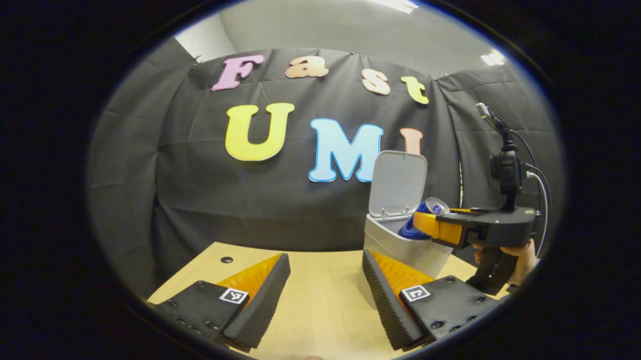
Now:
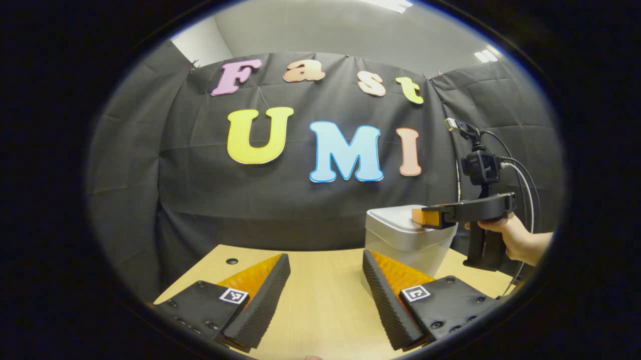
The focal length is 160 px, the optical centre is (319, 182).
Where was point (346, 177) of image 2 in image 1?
[347, 177]
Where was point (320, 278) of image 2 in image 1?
[315, 280]
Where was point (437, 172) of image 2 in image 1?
[439, 174]
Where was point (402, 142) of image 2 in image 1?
[405, 143]
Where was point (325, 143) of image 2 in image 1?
[326, 141]
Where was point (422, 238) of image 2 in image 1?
[423, 247]
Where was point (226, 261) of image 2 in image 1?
[221, 259]
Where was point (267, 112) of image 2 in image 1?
[267, 108]
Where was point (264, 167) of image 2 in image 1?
[262, 164]
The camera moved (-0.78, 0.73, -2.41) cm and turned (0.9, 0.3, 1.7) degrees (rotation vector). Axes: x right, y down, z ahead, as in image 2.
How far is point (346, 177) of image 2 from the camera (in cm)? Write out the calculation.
Match in image 1: (347, 177)
Lens distortion: small
Without the rotation = (347, 177) rotated by (-0.9, -0.3, -1.7) degrees = (346, 179)
Disparity in y = 179 - 177 = 2 px, too small to triangulate
Depth by eye: about 78.8 cm
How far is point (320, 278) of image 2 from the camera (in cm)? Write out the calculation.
Match in image 1: (315, 280)
Lens distortion: too large to triangulate
Depth by eye: about 47.9 cm
